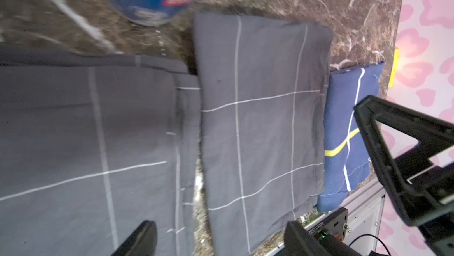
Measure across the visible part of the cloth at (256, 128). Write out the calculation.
Real span ≈ 25.0 cm
Endpoints: (250, 252), (263, 18)
Apparent span = √((263 - 250)² + (252 - 18)²) = 234 px
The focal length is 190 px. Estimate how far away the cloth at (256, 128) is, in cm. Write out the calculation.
Depth = focal length · real span / apparent span = 190 · 25.0 / 234 = 20.3 cm
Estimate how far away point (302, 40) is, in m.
0.23
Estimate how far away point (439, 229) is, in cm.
11.8
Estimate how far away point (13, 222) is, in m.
0.12
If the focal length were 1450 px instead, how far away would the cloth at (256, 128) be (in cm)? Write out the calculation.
Depth = focal length · real span / apparent span = 1450 · 25.0 / 234 = 154.9 cm
